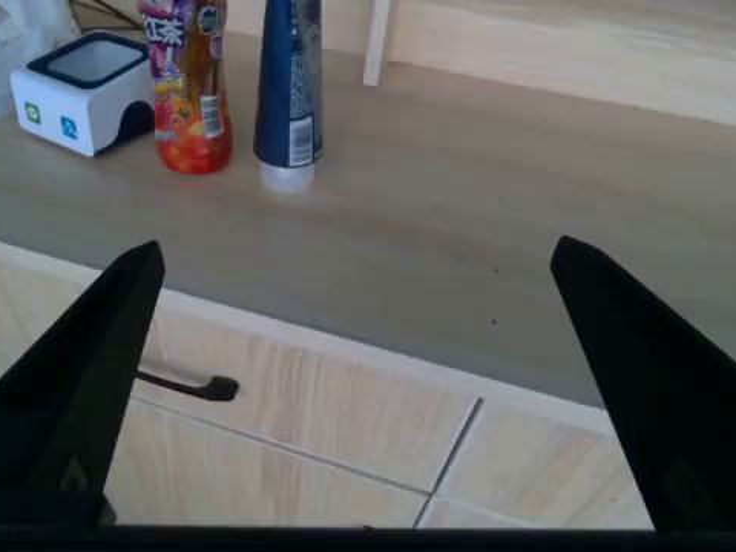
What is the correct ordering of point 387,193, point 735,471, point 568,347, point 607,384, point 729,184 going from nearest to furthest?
1. point 735,471
2. point 607,384
3. point 568,347
4. point 387,193
5. point 729,184

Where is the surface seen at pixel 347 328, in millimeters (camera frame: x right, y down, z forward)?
(-14, 35, 334)

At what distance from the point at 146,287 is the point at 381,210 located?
33.2 cm

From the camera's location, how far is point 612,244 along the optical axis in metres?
0.447

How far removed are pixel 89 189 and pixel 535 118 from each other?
47.5cm

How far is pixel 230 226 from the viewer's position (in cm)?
39.1

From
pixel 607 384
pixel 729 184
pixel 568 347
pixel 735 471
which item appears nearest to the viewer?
pixel 735 471

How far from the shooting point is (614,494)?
0.384 meters

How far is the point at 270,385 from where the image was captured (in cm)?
37.0

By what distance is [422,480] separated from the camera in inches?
16.30

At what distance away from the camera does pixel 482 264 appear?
400 mm

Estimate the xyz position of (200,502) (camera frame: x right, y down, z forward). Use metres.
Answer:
(-0.190, 0.255, 0.558)

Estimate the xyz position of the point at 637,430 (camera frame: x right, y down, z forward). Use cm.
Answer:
(4.9, 2.8, 9.8)

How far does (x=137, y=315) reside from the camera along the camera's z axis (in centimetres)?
10.3

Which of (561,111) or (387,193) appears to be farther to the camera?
(561,111)

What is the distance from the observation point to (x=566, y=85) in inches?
25.64

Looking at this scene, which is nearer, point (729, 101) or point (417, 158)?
point (417, 158)

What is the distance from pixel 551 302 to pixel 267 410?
22.8cm

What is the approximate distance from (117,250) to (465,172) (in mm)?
317

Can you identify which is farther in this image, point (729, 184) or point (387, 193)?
point (729, 184)

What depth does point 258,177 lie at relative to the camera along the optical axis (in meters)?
0.444

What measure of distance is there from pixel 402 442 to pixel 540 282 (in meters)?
0.159

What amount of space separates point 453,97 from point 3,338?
534mm
